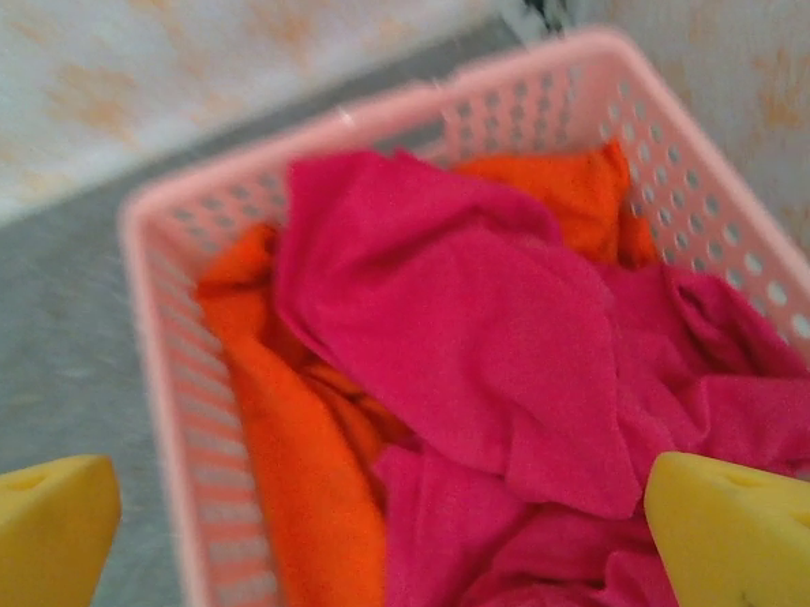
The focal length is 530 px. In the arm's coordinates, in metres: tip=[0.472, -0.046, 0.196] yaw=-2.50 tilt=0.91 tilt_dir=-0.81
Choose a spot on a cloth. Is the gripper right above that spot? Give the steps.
Cloth: at (544, 368)
Going straight down, the gripper lands at: (430, 510)
Error right in the picture ≈ 0.044 m
Error up in the picture ≈ 0.043 m
Picture right, in the arm's axes = (cos(yaw), sin(yaw)) = (cos(-2.50), sin(-2.50)) = (-0.801, -0.598)
Picture up, in the arm's axes = (-sin(yaw), cos(yaw)) = (0.598, -0.801)
Move = error right · picture right + error up · picture up = 0.044 · (-0.801, -0.598) + 0.043 · (0.598, -0.801) = (-0.010, -0.061) m
Goal = tip + move = (0.472, -0.046) + (-0.010, -0.061) = (0.462, -0.107) m
Distance to move = √((-0.010)² + (-0.061)²) = 0.062 m
Lined up (within 0.02 m)? 0.062 ≥ 0.02, so no
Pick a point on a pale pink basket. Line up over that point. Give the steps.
Pale pink basket: at (581, 89)
Going straight down, the gripper lands at: (430, 510)
Error right in the picture ≈ 0.084 m
Error up in the picture ≈ 0.192 m
Picture right, in the arm's axes = (cos(yaw), sin(yaw)) = (cos(-2.50), sin(-2.50)) = (-0.801, -0.598)
Picture up, in the arm's axes = (-sin(yaw), cos(yaw)) = (0.598, -0.801)
Move = error right · picture right + error up · picture up = 0.084 · (-0.801, -0.598) + 0.192 · (0.598, -0.801) = (0.048, -0.204) m
Goal = tip + move = (0.472, -0.046) + (0.048, -0.204) = (0.520, -0.250) m
Distance to move = √(0.048² + (-0.204)²) = 0.210 m
Lined up before the move (within 0.02 m)? 0.210 ≥ 0.02, so no
